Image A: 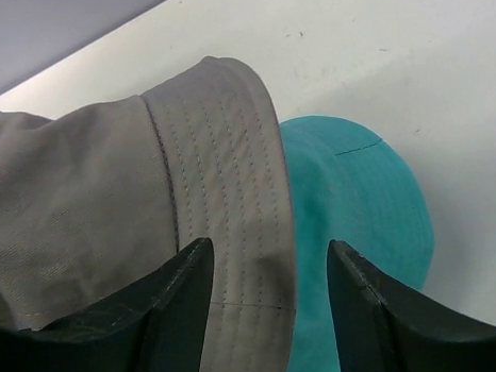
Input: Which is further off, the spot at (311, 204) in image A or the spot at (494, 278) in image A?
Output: spot at (494, 278) in image A
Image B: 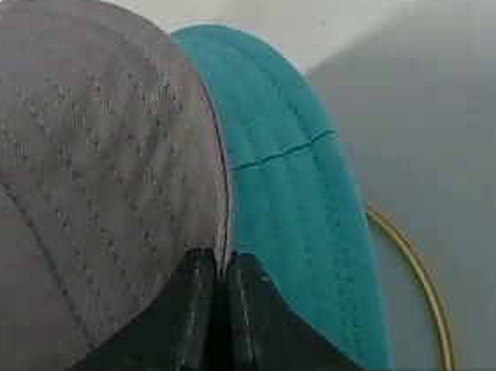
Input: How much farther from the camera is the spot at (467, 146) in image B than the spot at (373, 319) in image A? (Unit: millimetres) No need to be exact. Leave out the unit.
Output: 169
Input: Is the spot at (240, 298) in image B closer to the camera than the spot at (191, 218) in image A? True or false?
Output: True.
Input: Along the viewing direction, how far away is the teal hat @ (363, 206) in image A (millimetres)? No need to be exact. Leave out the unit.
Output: 245
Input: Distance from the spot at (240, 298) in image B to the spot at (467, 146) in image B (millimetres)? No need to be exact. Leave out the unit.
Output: 160
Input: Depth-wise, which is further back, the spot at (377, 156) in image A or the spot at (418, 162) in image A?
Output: spot at (418, 162) in image A
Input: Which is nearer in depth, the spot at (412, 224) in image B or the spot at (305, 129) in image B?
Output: spot at (305, 129) in image B
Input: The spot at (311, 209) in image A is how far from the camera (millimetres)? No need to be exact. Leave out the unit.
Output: 221
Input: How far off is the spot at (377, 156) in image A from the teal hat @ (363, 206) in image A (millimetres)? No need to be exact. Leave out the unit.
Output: 44
